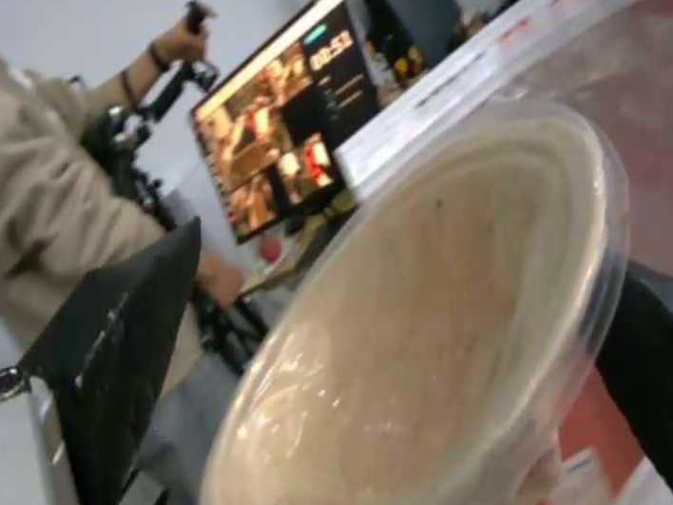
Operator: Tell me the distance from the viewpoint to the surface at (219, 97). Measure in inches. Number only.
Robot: 54.0
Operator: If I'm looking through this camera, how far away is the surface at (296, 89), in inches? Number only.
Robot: 49.2
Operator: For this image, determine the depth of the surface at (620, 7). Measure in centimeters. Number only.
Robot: 27.3
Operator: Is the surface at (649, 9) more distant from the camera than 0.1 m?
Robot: yes
